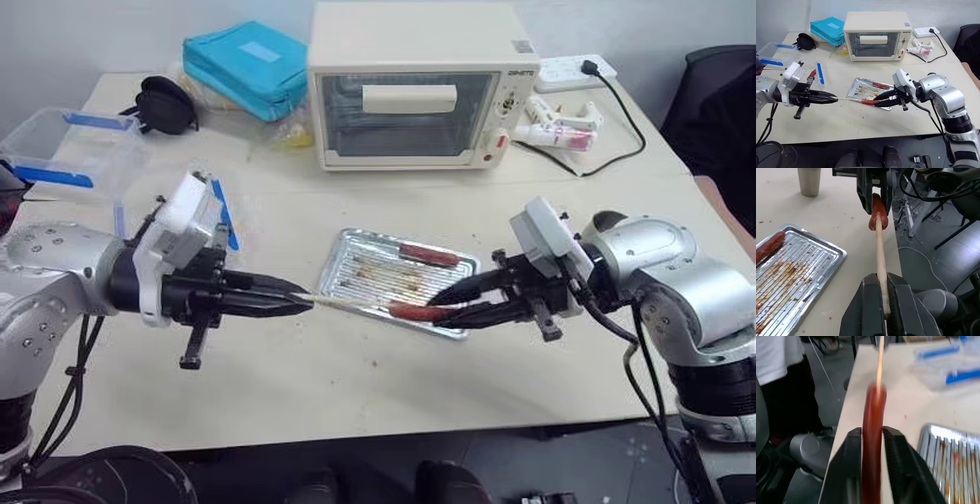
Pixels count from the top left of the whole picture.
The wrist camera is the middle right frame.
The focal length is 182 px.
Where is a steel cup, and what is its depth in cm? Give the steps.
Pixel: (809, 175)
Endpoints: (798, 177), (820, 177)
Apparent size = 820 - 798 = 22 px
True size ≈ 4.9 cm
Distance = focal length * true size / apparent size = 182 * 4.9 / 22 = 40.5 cm
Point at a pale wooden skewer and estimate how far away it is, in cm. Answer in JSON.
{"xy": [879, 258], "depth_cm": 10.9}
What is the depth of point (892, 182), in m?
0.21
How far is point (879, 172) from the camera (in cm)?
22.3
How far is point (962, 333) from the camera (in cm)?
38.3
